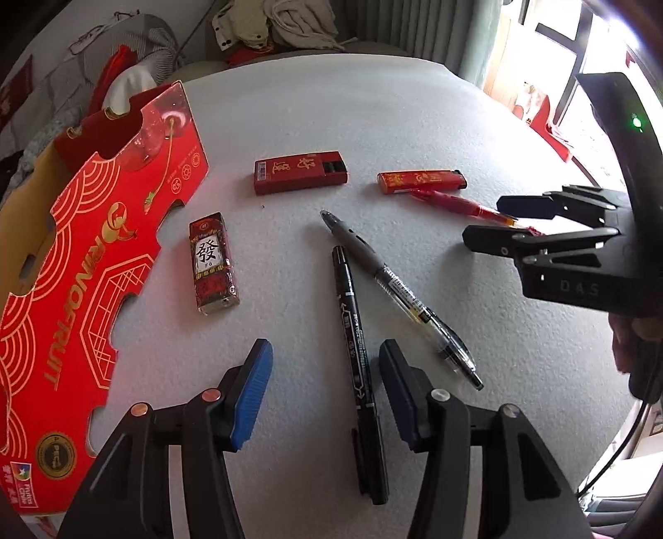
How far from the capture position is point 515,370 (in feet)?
0.382

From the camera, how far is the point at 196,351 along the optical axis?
12.4 cm

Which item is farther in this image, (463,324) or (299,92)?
(299,92)

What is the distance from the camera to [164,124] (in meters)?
0.116

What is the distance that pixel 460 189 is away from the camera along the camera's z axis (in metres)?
0.184

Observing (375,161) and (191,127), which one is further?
(375,161)

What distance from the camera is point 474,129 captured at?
24.7 cm

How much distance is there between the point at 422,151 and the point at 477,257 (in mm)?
123

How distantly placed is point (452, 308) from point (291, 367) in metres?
0.097

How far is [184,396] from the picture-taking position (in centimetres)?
11.2

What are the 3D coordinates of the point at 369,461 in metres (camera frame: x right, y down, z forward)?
(0.021, 0.082, 0.096)

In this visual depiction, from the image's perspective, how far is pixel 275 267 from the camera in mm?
148

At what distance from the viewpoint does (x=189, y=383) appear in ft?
0.378

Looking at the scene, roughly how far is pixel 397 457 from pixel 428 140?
0.889ft

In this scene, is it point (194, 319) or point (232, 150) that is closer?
point (194, 319)

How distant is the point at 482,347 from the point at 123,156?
0.231 meters

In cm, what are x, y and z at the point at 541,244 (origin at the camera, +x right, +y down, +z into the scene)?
(10.9, -1.9, 9.2)

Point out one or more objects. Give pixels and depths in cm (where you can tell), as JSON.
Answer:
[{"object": "red cardboard box", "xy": [83, 270]}, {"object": "black marker", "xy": [352, 332], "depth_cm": 12.3}, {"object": "grey gel pen", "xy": [398, 290], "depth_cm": 13.3}]
